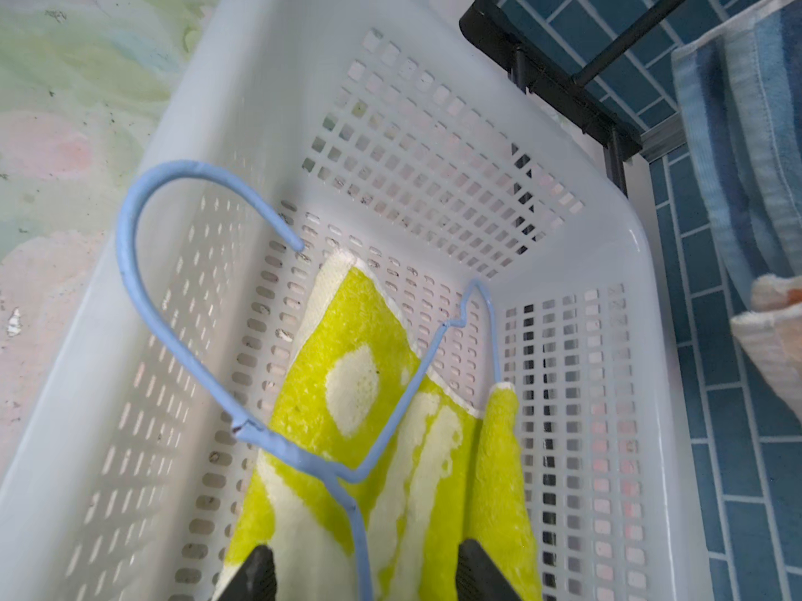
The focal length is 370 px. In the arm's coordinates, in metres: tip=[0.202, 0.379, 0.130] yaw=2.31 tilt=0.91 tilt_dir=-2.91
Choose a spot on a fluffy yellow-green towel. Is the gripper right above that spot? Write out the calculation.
Fluffy yellow-green towel: pixel (338, 345)
Spot straight below the gripper: (268, 521)
Error right in the image ≈ 0.026 m
Error up in the image ≈ 0.073 m
Image right, in the arm's axes = (cos(yaw), sin(yaw)) = (cos(2.31), sin(2.31)) = (-0.674, 0.739)
Image up, in the arm's axes = (-sin(yaw), cos(yaw)) = (-0.739, -0.674)
Move = error right × image right + error up × image up = 0.026 × (-0.674, 0.739) + 0.073 × (-0.739, -0.674) = (-0.071, -0.030) m
Goal = tip + move = (0.202, 0.379) + (-0.071, -0.030) = (0.131, 0.349) m
Distance to move = √((-0.071)² + (-0.030)²) = 0.077 m
Lined up (within 0.02 m)? 0.077 ≥ 0.02, so no
